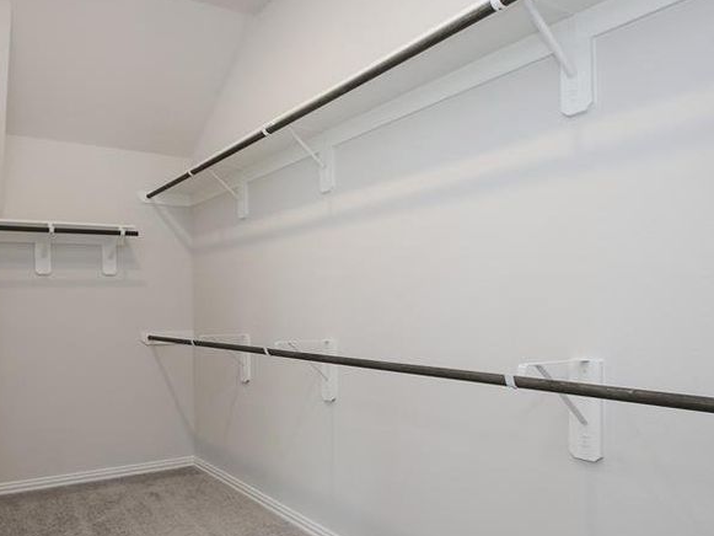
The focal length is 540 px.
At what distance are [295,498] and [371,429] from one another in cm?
70

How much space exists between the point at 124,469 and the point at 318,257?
197 centimetres

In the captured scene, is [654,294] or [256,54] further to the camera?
[256,54]

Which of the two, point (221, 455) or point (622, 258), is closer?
point (622, 258)

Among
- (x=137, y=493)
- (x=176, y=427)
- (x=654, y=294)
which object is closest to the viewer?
(x=654, y=294)

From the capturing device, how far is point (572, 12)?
1.54m

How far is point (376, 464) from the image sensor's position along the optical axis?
2.10 metres

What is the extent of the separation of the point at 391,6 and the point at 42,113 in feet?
6.78

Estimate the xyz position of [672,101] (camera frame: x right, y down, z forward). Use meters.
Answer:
(0.70, -0.37, 1.39)

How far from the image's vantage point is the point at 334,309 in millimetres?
2317

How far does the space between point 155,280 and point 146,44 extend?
1.42m

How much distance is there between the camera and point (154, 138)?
331 cm

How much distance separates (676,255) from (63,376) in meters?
3.06

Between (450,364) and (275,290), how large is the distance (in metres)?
1.13

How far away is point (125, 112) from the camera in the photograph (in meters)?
3.07

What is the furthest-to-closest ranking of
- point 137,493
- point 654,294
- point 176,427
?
point 176,427, point 137,493, point 654,294

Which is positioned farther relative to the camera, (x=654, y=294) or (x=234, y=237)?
(x=234, y=237)

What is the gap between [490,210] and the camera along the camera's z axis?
1750 mm

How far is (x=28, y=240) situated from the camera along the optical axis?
2.92 metres

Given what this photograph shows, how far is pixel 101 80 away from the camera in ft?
9.40

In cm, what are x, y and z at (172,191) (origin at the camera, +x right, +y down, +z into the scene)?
(-121, -50, 338)

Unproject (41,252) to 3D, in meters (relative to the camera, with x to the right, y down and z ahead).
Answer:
(-1.89, -0.10, 2.95)

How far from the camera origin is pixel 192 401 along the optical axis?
345 centimetres
